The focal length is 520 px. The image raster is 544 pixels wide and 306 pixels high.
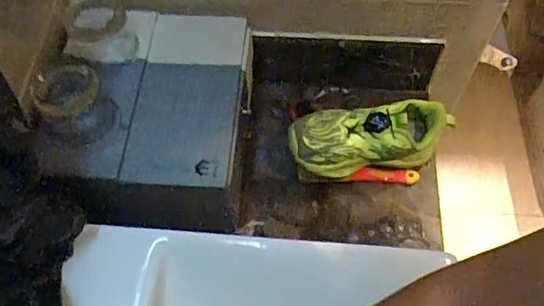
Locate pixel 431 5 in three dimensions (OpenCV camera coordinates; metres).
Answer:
(0.204, -0.188, 0.659)

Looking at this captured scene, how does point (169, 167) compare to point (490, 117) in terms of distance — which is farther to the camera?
point (490, 117)

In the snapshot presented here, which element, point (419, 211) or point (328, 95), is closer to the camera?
point (419, 211)

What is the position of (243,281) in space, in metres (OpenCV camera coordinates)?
(-0.030, 0.134, 0.539)

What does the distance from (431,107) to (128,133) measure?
1.246 feet

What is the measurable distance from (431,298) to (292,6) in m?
0.412

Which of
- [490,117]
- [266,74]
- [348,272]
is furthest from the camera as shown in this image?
[490,117]

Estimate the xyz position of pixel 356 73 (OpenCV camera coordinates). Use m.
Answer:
(0.123, -0.115, 0.746)

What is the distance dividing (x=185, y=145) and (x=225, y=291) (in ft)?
0.547

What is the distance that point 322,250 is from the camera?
534 mm

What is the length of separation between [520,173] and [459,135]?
0.802 feet

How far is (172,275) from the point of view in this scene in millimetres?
531

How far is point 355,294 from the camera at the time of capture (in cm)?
53.8

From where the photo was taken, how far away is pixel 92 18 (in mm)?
619

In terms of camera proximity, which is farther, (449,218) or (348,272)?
(449,218)

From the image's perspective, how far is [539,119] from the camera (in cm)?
142.8

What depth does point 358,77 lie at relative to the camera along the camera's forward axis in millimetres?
752

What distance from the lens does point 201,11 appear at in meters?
0.687

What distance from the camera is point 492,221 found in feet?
4.903

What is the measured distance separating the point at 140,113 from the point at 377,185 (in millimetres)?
327

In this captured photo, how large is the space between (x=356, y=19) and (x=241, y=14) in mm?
151

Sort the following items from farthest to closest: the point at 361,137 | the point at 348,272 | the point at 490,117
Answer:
1. the point at 490,117
2. the point at 361,137
3. the point at 348,272

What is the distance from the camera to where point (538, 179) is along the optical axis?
1.501 meters
